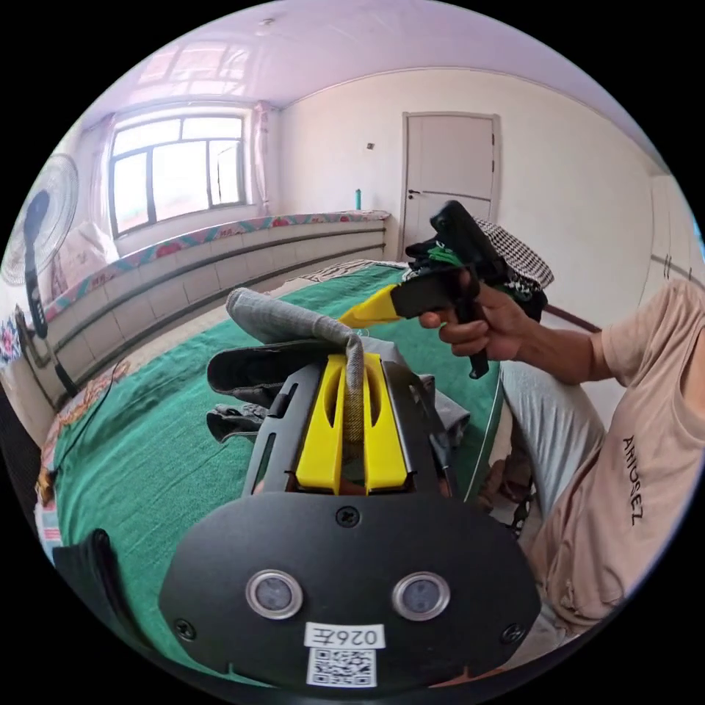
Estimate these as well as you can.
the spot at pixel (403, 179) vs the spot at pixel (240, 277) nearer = spot at pixel (240, 277)
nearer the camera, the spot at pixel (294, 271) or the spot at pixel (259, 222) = spot at pixel (259, 222)
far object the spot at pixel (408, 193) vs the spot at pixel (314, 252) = spot at pixel (408, 193)
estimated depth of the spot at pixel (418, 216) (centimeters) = 276
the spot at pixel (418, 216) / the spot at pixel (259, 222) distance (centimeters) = 248
